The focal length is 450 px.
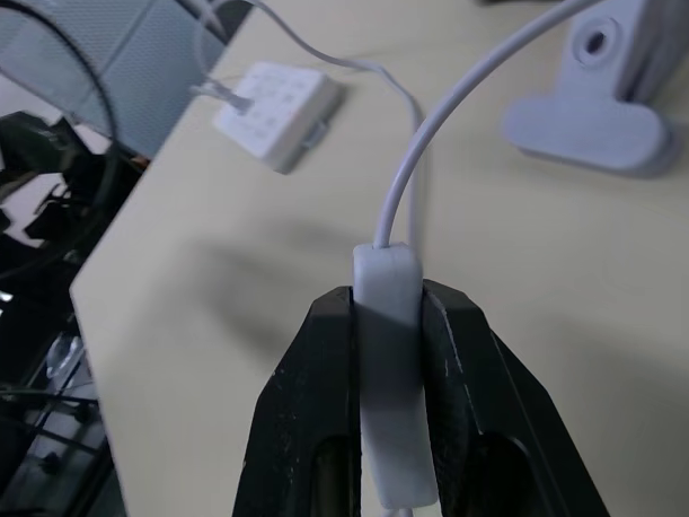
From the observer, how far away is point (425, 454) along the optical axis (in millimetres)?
91

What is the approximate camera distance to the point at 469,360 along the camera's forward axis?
67 millimetres

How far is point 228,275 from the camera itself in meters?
0.361

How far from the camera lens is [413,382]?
0.087 metres

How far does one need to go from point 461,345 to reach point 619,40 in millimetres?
172

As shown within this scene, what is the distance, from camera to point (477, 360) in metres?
0.067

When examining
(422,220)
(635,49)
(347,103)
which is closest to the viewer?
(635,49)

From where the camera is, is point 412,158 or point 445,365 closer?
point 445,365

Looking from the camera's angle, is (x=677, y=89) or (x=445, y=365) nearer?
(x=445, y=365)

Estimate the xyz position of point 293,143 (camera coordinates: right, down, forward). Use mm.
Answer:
(-41, -94, 363)

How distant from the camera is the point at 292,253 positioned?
0.318 meters

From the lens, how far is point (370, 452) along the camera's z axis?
92 millimetres

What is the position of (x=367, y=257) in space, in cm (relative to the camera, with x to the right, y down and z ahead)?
(0.4, 0.0, 8.8)

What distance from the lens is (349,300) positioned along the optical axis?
0.273ft

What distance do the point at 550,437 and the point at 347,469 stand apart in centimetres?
2.8

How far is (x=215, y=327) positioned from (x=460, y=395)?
0.977 ft

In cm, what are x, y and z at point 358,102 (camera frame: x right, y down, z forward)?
(1.1, -12.4, 35.3)

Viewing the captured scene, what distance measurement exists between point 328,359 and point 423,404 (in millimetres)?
31

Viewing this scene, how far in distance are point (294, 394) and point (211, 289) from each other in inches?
12.67

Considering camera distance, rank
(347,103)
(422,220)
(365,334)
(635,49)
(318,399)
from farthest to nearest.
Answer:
(347,103)
(422,220)
(635,49)
(365,334)
(318,399)

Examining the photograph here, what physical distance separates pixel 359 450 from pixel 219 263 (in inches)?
13.29

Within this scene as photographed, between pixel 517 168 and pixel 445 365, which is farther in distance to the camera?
pixel 517 168

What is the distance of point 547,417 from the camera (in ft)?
0.203
